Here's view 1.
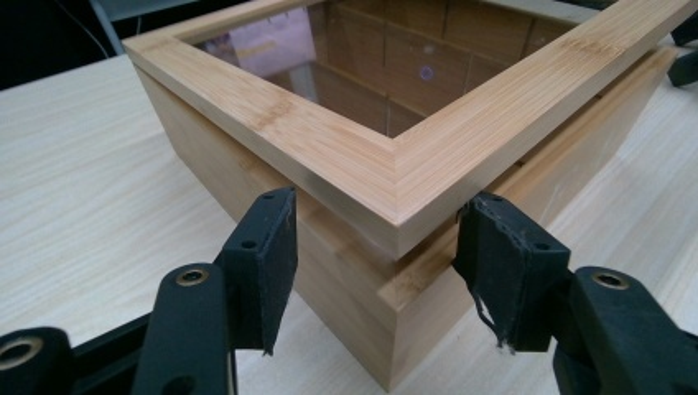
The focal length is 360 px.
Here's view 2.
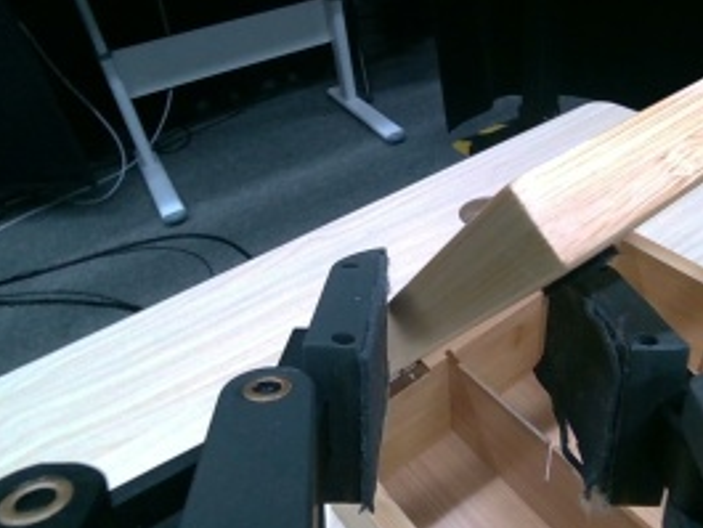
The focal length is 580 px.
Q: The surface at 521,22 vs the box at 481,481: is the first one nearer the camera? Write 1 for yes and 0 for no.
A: 0
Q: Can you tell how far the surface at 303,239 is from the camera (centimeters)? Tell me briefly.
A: Maybe 51.1 centimeters.
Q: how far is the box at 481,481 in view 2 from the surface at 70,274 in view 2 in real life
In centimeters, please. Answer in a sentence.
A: It's about 156.6 centimeters.
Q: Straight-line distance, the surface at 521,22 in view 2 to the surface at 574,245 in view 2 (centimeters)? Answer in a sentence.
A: That's roughly 184.5 centimeters.
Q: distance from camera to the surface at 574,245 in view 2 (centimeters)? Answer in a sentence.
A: That's 6.8 centimeters.
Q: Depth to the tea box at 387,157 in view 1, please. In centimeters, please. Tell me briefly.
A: Close to 9.2 centimeters.
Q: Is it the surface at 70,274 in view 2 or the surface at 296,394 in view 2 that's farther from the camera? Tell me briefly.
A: Farther: the surface at 70,274 in view 2
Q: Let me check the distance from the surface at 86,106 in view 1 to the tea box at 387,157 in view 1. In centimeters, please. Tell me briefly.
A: About 36.5 centimeters apart.
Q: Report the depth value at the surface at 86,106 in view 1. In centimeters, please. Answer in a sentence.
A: Its depth is about 33.7 centimeters.
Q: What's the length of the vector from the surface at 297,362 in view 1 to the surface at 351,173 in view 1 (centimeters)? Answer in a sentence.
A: It's about 11.3 centimeters.
